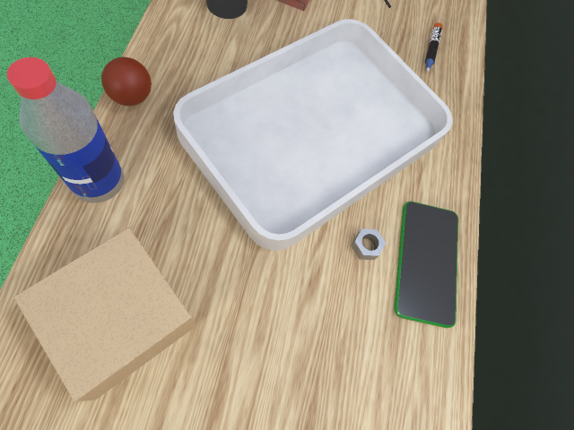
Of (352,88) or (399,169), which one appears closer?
(399,169)

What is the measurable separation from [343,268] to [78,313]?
10.83 inches

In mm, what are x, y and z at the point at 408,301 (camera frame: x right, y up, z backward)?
(137, -97, -459)

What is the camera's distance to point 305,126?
53.8 cm

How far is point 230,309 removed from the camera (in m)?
0.439

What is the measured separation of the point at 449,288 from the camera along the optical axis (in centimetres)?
47.2

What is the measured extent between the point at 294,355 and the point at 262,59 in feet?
1.196

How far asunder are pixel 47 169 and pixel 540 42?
1361mm

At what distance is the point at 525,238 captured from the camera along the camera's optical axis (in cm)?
72.8

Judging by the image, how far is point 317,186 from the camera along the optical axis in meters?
0.506

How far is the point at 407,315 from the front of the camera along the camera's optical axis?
45.3 centimetres

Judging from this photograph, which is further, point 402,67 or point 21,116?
point 402,67

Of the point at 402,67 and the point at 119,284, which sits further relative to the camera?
the point at 402,67

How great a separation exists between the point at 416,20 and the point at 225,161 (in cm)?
39.8

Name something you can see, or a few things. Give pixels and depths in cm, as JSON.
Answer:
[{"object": "marker", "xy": [433, 45], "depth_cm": 61.1}, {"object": "box", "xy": [104, 315], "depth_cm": 36.2}, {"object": "phone", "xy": [427, 265], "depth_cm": 47.9}, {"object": "tray", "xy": [309, 130], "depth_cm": 53.7}]

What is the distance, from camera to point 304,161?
51.7cm

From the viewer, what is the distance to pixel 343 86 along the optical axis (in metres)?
0.572

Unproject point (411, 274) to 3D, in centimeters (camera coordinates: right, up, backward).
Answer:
(14.3, -6.9, -47.2)
